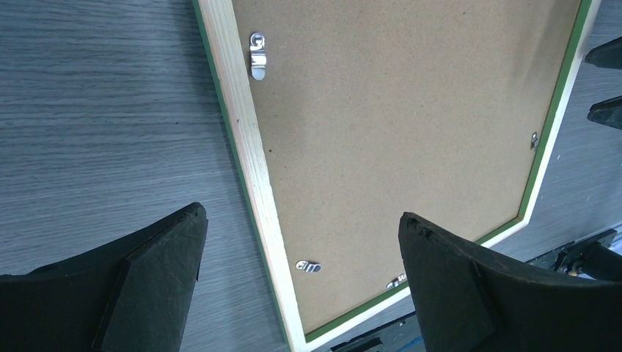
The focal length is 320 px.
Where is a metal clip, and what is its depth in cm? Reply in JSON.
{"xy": [257, 40], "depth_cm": 17.3}
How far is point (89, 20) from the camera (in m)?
0.141
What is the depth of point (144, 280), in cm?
9.2
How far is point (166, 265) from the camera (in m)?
0.106
